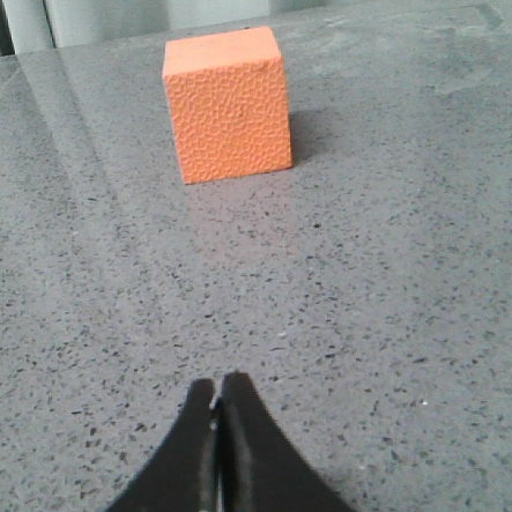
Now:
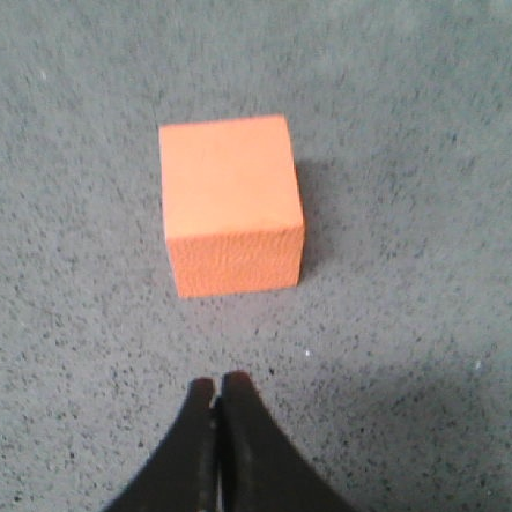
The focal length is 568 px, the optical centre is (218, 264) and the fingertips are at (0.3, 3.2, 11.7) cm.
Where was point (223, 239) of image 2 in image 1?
[213, 78]
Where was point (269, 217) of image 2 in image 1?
[251, 51]
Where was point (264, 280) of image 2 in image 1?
[258, 152]
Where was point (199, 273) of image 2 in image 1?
[197, 138]
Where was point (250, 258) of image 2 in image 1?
[240, 112]
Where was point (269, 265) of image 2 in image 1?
[260, 125]
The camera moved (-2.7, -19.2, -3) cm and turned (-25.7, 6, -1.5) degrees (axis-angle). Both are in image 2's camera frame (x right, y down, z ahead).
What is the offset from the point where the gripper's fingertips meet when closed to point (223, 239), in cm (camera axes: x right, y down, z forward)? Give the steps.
Match in image 1: (213, 78)
Lens distortion: small
Without the rotation = (213, 78) rotated by (25.7, -6, 1.5) degrees = (152, -286)
Disparity in y = -286 − 239 = -525 px
Pixels from centre = -286 − 264 = -550 px
Depth = (focal length × move down − pixels from centre × move ahead) ÷ disparity = (568 × (-19.2) − (-550) × (-3)) ÷ (-525) = (-10905.6 − 1650) ÷ (-525) = -12555.6 ÷ (-525) = 23.9 cm
Right of the camera = (x − centre x) × depth ÷ focal length = (223 − 218) × 23.9 ÷ 568 = 0.2 cm
Down from the camera = (y − centre y) × depth ÷ focal length = (239 − 264) × 23.9 ÷ 568 = -1.1 cm
Offset = (right, down, depth) − fingertips = (0.2, -1.1, 23.9) − (0.3, 3.2, 11.7) = (-0.1, -4.3, 12.2) cm
Between the fingers? no
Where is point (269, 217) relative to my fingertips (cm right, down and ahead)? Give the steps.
Match in image 1: (251, 51)
Lens distortion: small
Without the rotation = (251, 51) rotated by (25.7, -6, 1.5) degrees = (203, -328)
Disparity in y = -328 − 217 = -545 px
Pixels from centre = -328 − 264 = -592 px
Depth = (focal length × move down − pixels from centre × move ahead) ÷ disparity = (568 × (-19.2) − (-592) × (-3)) ÷ (-545) = (-10905.6 − 1776) ÷ (-545) = -12681.6 ÷ (-545) = 23.3 cm
Right of the camera = (x − centre x) × depth ÷ focal length = (269 − 218) × 23.3 ÷ 568 = 2.1 cm
Down from the camera = (y − centre y) × depth ÷ focal length = (217 − 264) × 23.3 ÷ 568 = -1.9 cm
Offset = (right, down, depth) − fingertips = (2.1, -1.9, 23.3) − (0.3, 3.2, 11.7) = (1.8, -5.1, 11.6) cm
Between the fingers? no
